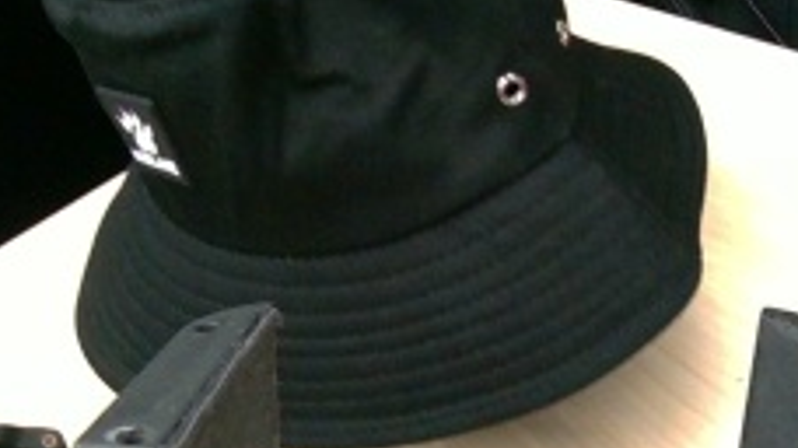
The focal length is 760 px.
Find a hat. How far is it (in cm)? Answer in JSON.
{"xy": [397, 208], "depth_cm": 23.2}
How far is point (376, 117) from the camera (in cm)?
22.2
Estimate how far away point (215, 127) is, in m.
0.22
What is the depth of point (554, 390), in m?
0.23
